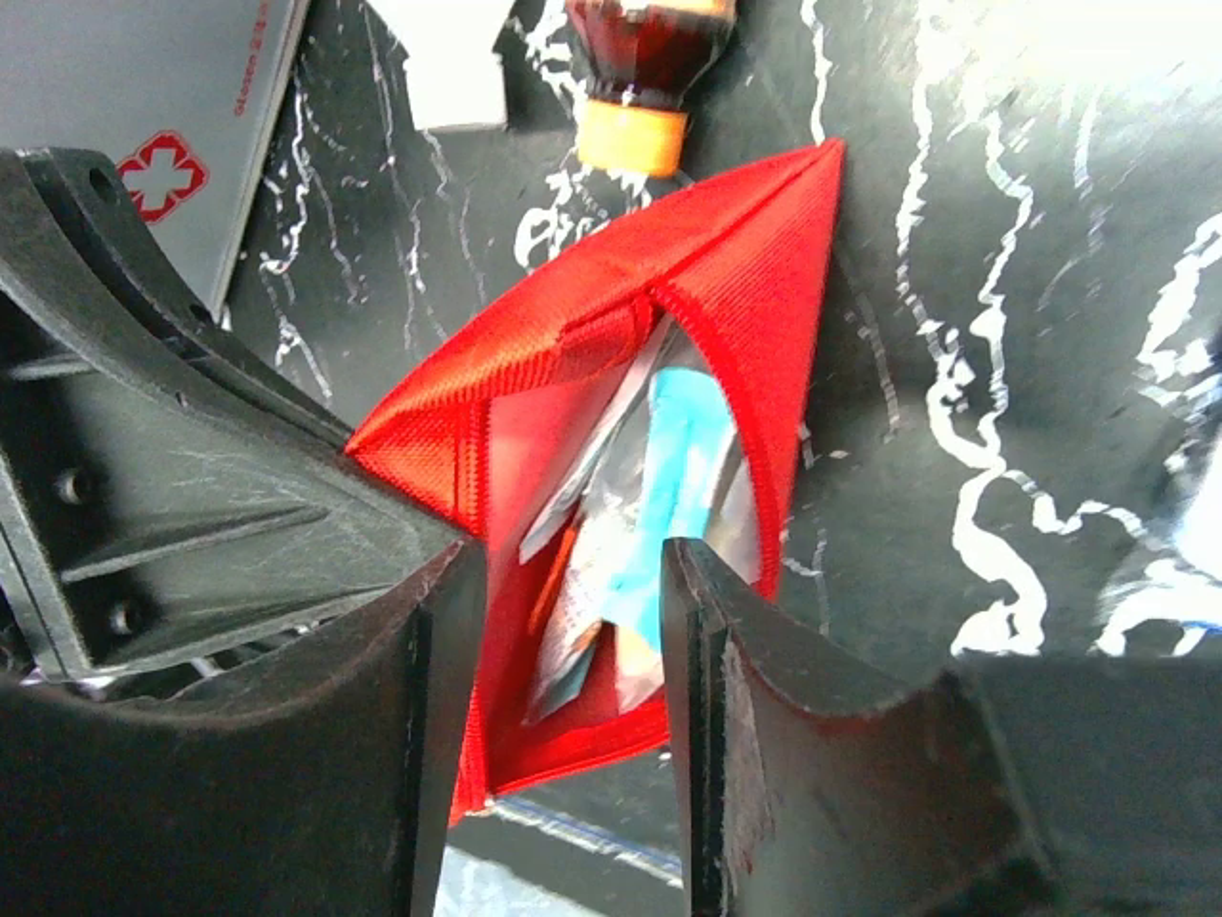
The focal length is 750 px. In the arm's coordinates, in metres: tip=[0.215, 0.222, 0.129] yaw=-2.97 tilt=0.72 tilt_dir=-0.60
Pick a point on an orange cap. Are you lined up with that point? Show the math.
Orange cap: at (625, 138)
Spot straight below the gripper: (662, 482)
Error right in the image ≈ -0.035 m
Error up in the image ≈ 0.076 m
Image right, in the arm's axes = (cos(yaw), sin(yaw)) = (cos(-2.97), sin(-2.97)) = (-0.985, -0.171)
Image up, in the arm's axes = (-sin(yaw), cos(yaw)) = (0.171, -0.985)
Move = error right * image right + error up * image up = -0.035 * (-0.985, -0.171) + 0.076 * (0.171, -0.985) = (0.047, -0.069) m
New position = tip + move = (0.215, 0.222) + (0.047, -0.069) = (0.262, 0.153) m
Distance to move = sqrt(0.047^2 + (-0.069)^2) = 0.083 m
Lined up (within 0.02 m)? 0.083 >= 0.02, so no
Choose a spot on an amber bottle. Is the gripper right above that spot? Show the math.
Amber bottle: at (646, 48)
Spot straight below the gripper: (662, 482)
Error right in the image ≈ -0.028 m
Error up in the image ≈ 0.097 m
Image right, in the arm's axes = (cos(yaw), sin(yaw)) = (cos(-2.97), sin(-2.97)) = (-0.985, -0.171)
Image up, in the arm's axes = (-sin(yaw), cos(yaw)) = (0.171, -0.985)
Move = error right * image right + error up * image up = -0.028 * (-0.985, -0.171) + 0.097 * (0.171, -0.985) = (0.044, -0.091) m
New position = tip + move = (0.215, 0.222) + (0.044, -0.091) = (0.259, 0.131) m
Distance to move = sqrt(0.044^2 + (-0.091)^2) = 0.101 m
Lined up (within 0.02 m)? 0.101 >= 0.02, so no
